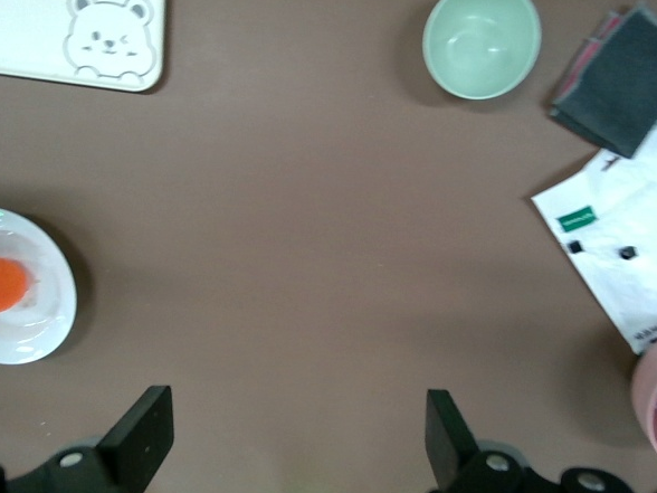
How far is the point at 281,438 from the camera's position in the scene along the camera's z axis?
64.9cm

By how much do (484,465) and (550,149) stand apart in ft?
1.681

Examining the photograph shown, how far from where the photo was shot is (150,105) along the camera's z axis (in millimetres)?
546

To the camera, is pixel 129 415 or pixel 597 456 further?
pixel 597 456

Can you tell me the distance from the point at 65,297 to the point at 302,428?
38.1 cm

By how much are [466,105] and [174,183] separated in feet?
1.256

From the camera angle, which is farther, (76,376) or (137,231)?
(76,376)

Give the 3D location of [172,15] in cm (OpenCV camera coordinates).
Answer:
(-18.9, -28.1, 51.9)

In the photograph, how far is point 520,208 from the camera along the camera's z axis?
54.5cm

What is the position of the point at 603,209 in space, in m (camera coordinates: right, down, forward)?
(0.341, -0.046, 0.529)

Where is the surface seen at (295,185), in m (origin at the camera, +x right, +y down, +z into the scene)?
(-0.042, -0.079, 0.558)

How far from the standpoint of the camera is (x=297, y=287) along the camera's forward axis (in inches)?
23.25

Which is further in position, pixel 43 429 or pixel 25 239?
pixel 43 429

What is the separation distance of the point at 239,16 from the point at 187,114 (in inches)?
5.31

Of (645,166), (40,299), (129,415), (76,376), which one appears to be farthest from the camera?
(76,376)

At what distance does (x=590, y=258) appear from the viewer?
0.548 metres

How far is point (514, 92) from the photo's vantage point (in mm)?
513

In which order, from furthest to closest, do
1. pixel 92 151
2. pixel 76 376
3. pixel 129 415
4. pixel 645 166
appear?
pixel 76 376 → pixel 92 151 → pixel 645 166 → pixel 129 415

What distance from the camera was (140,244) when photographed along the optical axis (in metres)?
0.591

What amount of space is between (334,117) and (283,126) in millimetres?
65

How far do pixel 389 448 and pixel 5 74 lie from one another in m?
0.730

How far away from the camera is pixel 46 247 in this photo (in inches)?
22.53

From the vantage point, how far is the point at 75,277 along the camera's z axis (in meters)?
0.610
